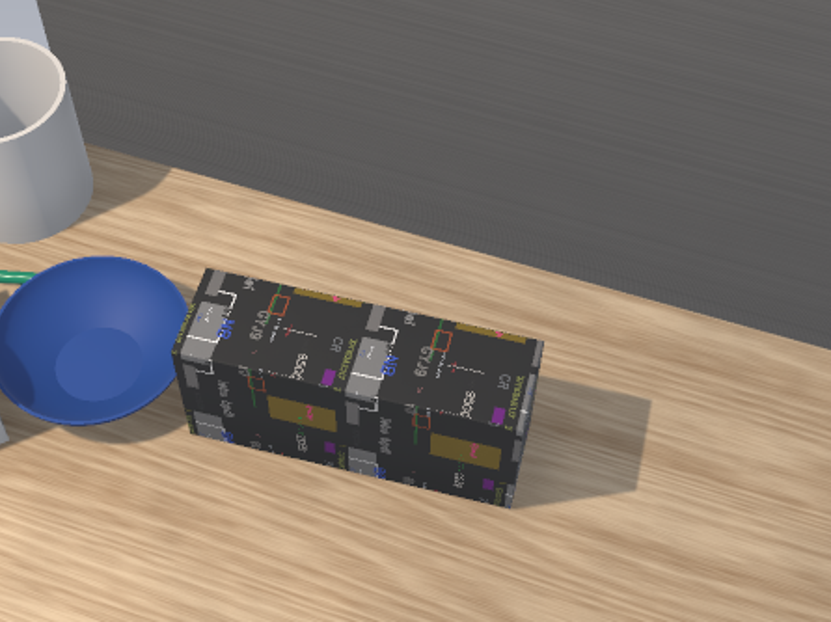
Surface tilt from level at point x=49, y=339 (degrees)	33 deg
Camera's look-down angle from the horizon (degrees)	56 deg
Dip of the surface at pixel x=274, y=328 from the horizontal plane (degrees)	0 deg
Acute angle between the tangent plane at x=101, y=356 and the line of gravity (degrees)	90 deg
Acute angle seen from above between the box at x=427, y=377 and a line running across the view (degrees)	14 deg
